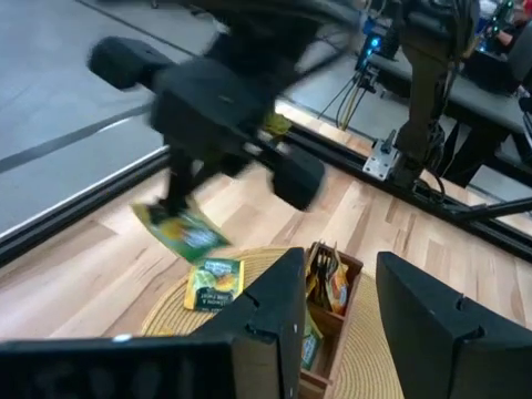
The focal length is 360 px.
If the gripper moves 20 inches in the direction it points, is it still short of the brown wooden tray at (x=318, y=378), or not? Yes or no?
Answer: No
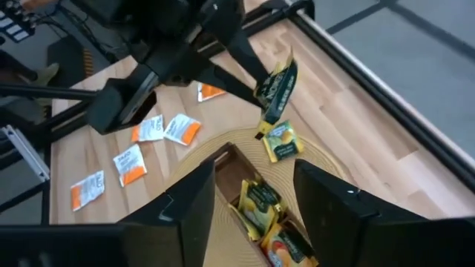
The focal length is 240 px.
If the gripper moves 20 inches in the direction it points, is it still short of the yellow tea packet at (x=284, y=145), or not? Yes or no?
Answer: No
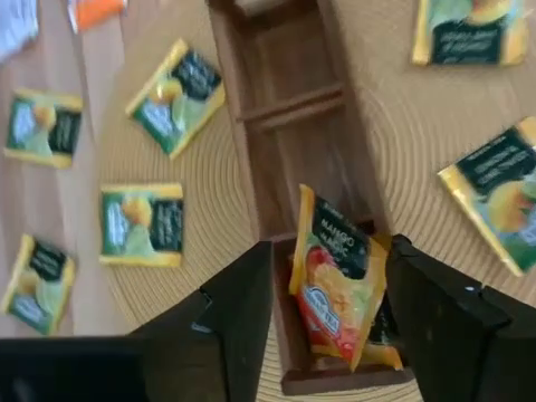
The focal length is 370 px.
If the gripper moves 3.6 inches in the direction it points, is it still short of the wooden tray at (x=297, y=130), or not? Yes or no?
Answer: Yes
